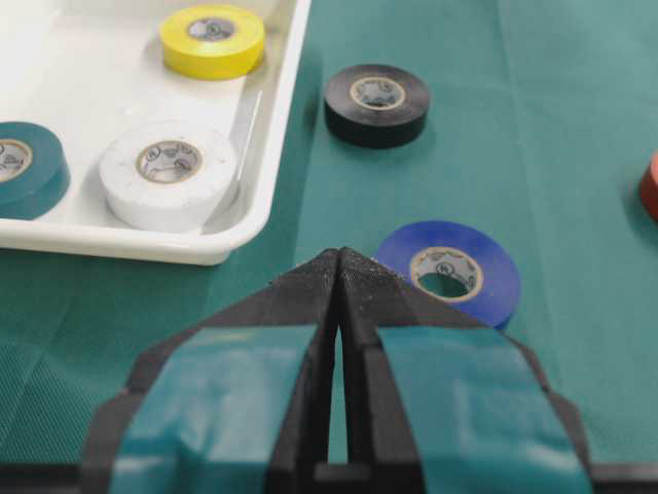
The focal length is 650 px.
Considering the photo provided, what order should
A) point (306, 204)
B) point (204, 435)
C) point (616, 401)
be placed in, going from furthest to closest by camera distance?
point (306, 204) → point (616, 401) → point (204, 435)

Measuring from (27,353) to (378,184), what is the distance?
0.189m

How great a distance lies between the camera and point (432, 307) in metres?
0.105

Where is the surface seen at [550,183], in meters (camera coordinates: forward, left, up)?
(0.356, -0.127, 0.032)

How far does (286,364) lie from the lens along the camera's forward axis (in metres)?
0.082

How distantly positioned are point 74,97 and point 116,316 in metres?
0.170

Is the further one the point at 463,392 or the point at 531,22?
the point at 531,22

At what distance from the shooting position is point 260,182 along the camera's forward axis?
0.293 metres

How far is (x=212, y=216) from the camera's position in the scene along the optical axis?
1.038 ft

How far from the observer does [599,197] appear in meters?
0.351

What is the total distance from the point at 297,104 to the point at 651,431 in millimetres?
257

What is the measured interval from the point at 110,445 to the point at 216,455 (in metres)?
0.012

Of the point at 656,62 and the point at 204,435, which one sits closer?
the point at 204,435

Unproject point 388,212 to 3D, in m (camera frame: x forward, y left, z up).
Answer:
(0.334, -0.036, 0.015)

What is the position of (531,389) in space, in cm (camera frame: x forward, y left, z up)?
(7.6, -2.5, -1.7)

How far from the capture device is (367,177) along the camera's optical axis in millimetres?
353

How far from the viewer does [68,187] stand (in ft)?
1.082

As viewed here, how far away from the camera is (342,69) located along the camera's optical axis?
1.321 ft

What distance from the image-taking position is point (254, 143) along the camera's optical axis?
36.5 centimetres

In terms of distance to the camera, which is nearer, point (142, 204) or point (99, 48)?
point (142, 204)

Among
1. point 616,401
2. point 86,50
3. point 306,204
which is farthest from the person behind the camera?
point 86,50

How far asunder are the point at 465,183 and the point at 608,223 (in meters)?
0.075

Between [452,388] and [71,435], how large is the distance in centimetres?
20.5
